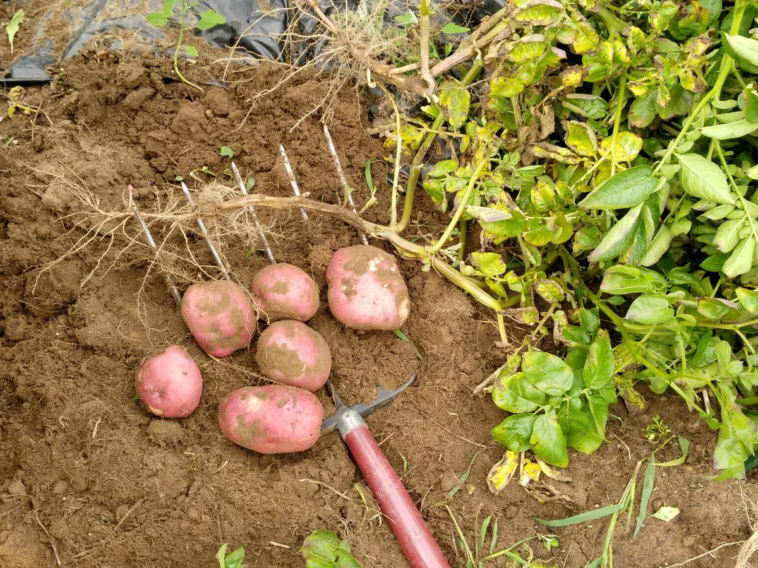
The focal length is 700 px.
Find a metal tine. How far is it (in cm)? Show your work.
Position in the image: (153, 246)
Opposite edges: (129, 187), (180, 303)
Apparent span = √((180 − 129)² + (303 − 187)²) = 127 px
Actual span ≈ 12.9 cm
Depth = focal length × actual span / apparent span = 700 × 12.9 / 127 = 71.1 cm
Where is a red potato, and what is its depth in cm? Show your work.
Position in the image: (271, 418)
Opposite edges: (218, 416), (321, 421)
Apparent span = √((321 − 218)² + (421 − 416)²) = 103 px
Actual span ≈ 9.7 cm
Depth = focal length × actual span / apparent span = 700 × 9.7 / 103 = 65.9 cm
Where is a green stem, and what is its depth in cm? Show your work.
Position in the image: (425, 150)
Opposite edges: (395, 228), (477, 59)
Apparent span = √((477 − 395)² + (228 − 59)²) = 188 px
Actual span ≈ 20.6 cm
Depth = focal length × actual span / apparent span = 700 × 20.6 / 188 = 76.7 cm
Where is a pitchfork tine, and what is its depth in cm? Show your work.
Position in the image: (342, 177)
Opposite edges: (323, 125), (366, 243)
Apparent span = √((366 − 323)² + (243 − 125)²) = 126 px
Actual span ≈ 14.0 cm
Depth = focal length × actual span / apparent span = 700 × 14.0 / 126 = 77.8 cm
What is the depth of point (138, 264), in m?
0.714
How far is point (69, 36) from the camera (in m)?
0.769
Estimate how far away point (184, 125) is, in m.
0.763
